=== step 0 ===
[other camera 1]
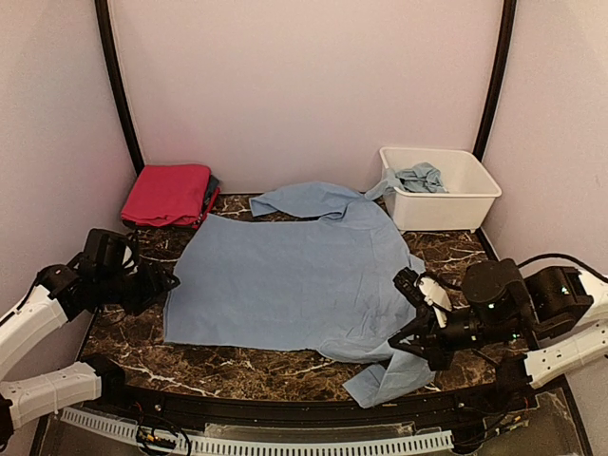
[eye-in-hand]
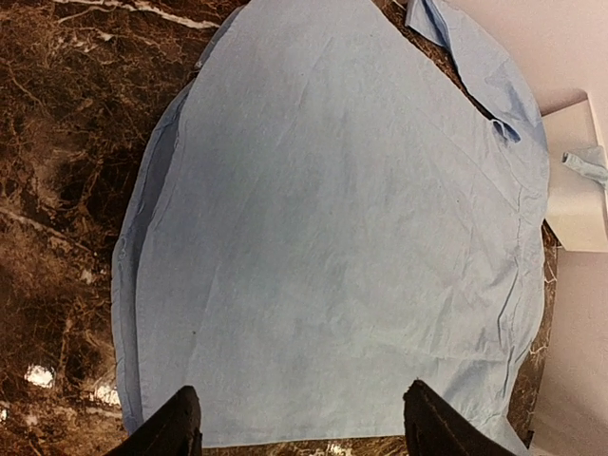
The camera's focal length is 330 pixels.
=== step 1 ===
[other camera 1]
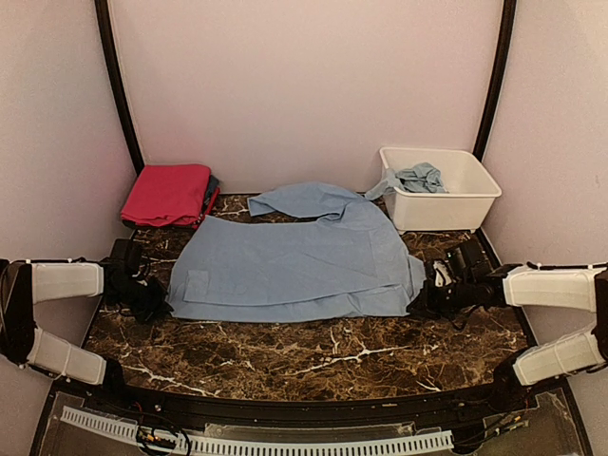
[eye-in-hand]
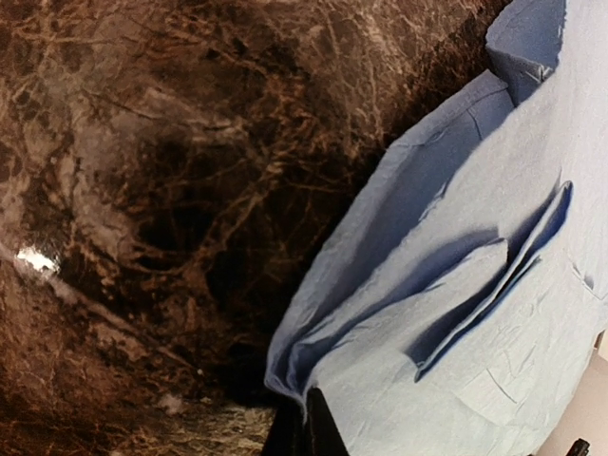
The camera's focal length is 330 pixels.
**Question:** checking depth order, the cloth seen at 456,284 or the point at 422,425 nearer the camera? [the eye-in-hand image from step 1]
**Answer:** The closer one is the cloth seen at 456,284.

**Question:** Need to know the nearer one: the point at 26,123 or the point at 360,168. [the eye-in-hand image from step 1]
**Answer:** Pretty sure it's the point at 26,123.

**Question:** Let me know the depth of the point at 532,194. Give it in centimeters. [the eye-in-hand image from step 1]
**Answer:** Looks like 9.2 cm.

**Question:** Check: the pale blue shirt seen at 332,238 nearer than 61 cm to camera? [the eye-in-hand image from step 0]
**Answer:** yes

